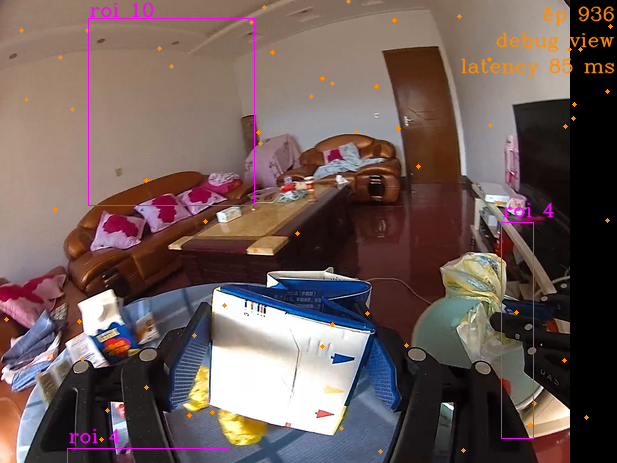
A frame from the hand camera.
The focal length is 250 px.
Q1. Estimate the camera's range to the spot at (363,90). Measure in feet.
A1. 10.1 feet from the camera.

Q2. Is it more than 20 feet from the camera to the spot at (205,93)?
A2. No

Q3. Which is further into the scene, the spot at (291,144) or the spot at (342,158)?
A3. The spot at (291,144).

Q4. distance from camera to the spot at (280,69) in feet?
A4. I'd say 11.5 feet.

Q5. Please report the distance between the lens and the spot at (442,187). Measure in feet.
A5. Roughly 9.6 feet from the viewpoint.

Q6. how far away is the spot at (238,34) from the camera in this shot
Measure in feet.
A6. I'd estimate 9.2 feet.

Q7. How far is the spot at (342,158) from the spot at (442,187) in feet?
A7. They're about 5.0 feet apart.

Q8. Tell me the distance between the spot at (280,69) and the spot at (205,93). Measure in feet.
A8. approx 4.2 feet

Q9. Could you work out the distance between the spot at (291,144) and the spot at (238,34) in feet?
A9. ~6.6 feet

